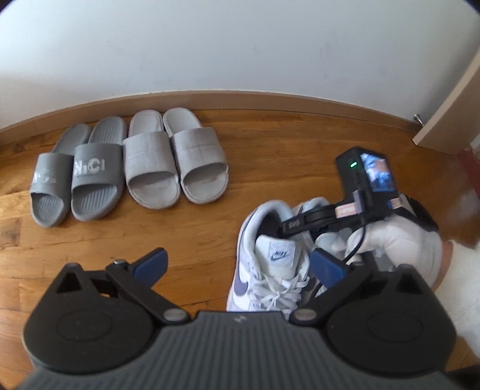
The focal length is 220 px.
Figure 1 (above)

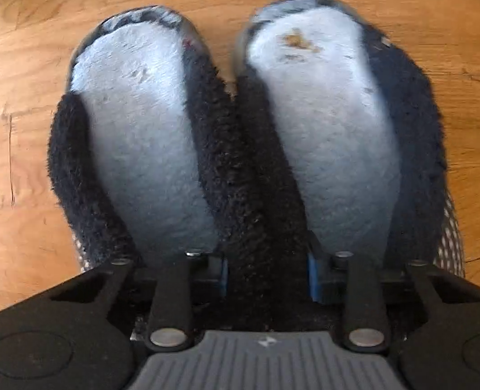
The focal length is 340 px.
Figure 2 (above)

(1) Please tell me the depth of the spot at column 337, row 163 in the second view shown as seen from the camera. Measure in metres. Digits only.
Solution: 0.123
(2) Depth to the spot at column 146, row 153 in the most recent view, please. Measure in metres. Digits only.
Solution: 0.128
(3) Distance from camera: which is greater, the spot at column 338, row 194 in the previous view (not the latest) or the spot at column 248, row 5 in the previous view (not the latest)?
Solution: spot at column 338, row 194 in the previous view (not the latest)
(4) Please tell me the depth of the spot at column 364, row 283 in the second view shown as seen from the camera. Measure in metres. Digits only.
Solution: 0.079
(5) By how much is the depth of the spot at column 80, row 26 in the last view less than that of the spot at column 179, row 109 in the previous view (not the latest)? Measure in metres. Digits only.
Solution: 0.300
